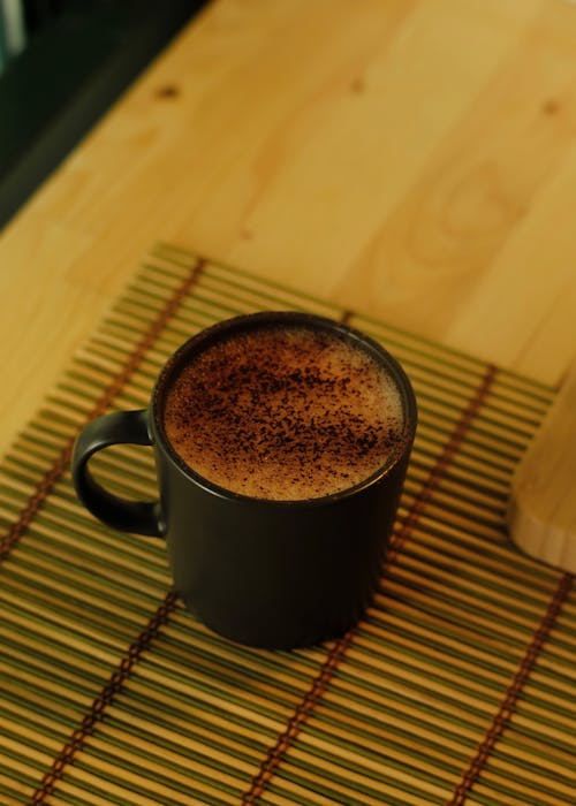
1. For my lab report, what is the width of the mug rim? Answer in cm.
~8.6 centimeters
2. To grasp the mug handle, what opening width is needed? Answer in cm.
~2.8 centimeters
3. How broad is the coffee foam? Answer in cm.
~7.6 centimeters
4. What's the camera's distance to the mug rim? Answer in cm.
~68.4 centimeters
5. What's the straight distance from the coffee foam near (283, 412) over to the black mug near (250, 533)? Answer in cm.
~4.4 centimeters
